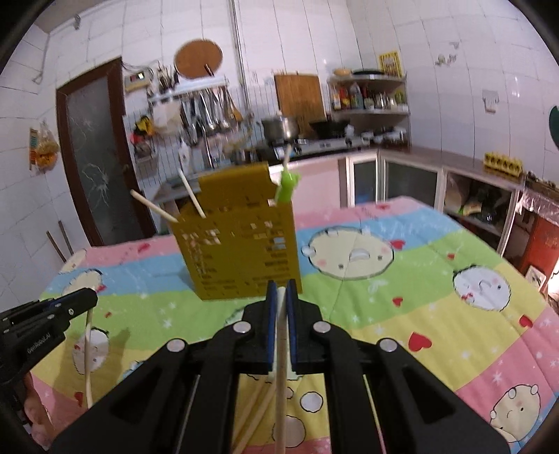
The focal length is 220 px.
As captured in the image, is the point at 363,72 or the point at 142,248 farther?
the point at 363,72

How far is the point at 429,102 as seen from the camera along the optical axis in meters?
1.268

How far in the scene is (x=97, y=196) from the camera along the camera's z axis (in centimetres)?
123.1

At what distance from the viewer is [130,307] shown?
0.280m

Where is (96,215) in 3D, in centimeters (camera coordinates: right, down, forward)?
(-148.1, -11.4, 127.1)

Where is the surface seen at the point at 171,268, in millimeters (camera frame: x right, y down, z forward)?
(-207, 74, 369)

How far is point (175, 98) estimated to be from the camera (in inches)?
46.08

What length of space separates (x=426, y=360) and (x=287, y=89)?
189.3 centimetres

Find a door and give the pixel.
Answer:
[94, 157]

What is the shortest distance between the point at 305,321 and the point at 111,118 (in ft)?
5.915

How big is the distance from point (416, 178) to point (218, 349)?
1.523m

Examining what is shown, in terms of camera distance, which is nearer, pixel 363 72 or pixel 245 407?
pixel 245 407

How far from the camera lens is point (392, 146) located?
1478 mm

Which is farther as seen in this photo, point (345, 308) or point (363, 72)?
point (363, 72)

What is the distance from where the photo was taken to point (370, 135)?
1798 millimetres

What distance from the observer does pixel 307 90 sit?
1594mm

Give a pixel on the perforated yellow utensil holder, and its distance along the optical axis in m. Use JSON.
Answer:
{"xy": [241, 251], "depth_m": 0.261}

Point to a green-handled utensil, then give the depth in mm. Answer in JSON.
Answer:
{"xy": [287, 187], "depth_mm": 228}

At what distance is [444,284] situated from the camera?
0.222 metres

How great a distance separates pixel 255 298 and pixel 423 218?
0.362 meters
